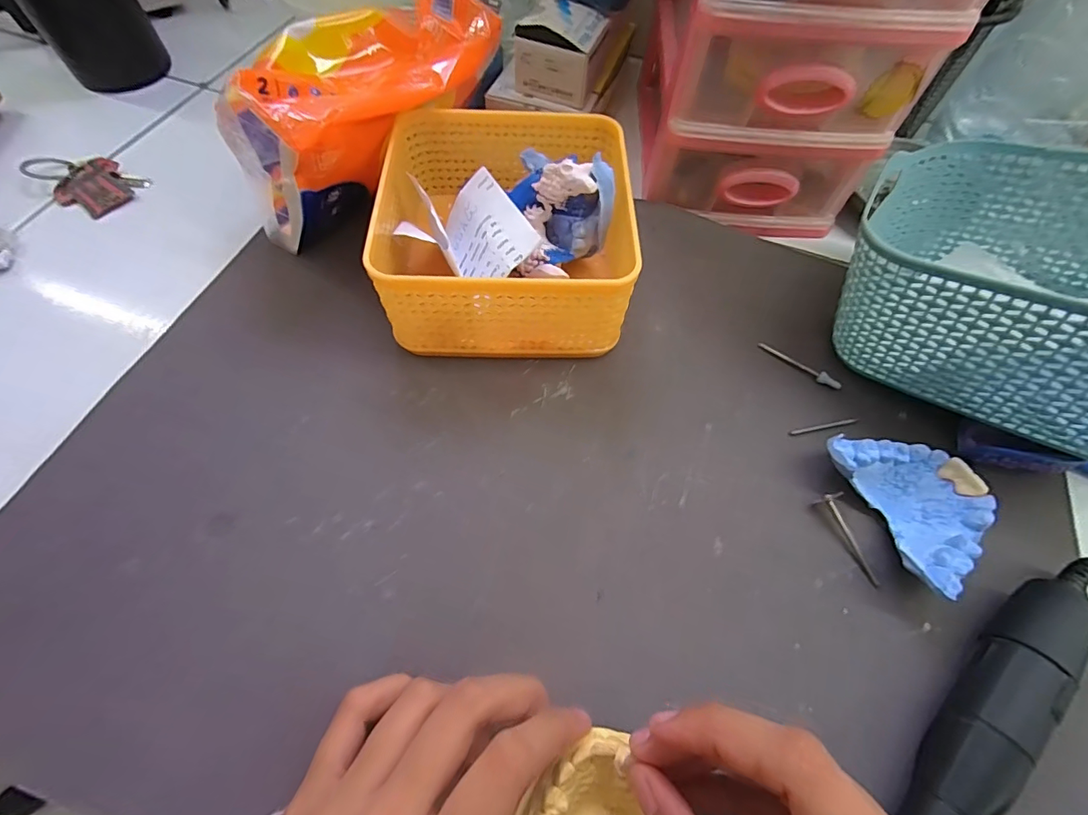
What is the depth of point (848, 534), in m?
0.216
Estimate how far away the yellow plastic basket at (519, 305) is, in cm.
26.7
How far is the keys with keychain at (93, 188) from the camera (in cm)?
31.9
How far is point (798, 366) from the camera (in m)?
0.264
